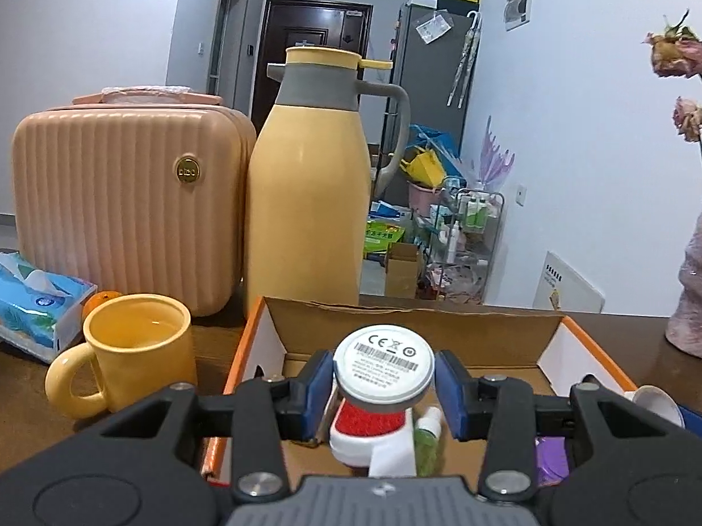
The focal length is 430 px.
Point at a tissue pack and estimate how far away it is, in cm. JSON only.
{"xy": [24, 306], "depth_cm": 29.9}
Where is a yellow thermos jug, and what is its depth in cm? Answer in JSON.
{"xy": [308, 184], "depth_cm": 41.4}
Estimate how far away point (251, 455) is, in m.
0.07
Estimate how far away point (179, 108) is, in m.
0.38
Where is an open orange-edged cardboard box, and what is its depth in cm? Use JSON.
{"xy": [416, 318], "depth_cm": 42.2}
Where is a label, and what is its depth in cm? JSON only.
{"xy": [385, 360], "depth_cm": 14.4}
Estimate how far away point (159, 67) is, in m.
2.18
